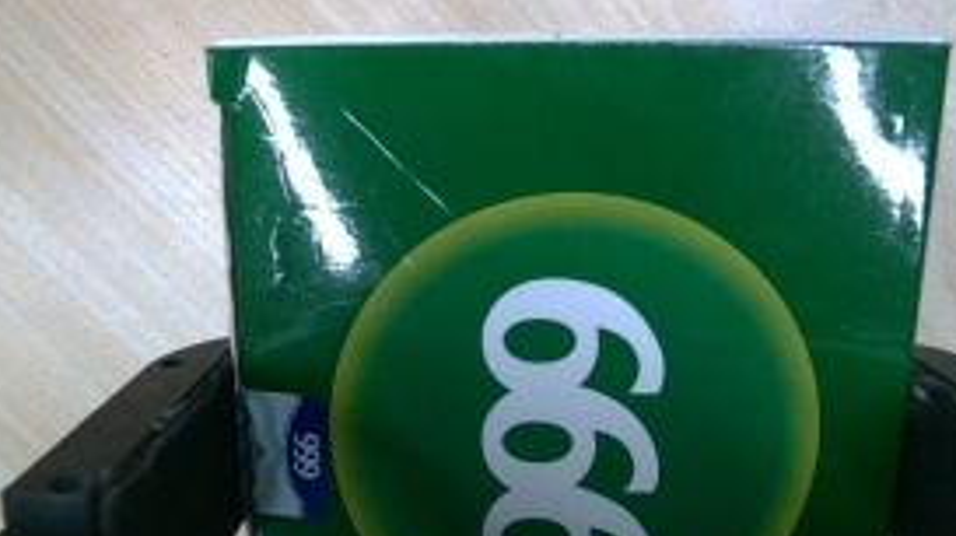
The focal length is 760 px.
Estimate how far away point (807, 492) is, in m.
0.073
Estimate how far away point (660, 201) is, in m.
0.068
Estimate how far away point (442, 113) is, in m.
0.067
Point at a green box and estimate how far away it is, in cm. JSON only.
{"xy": [579, 232], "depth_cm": 6.9}
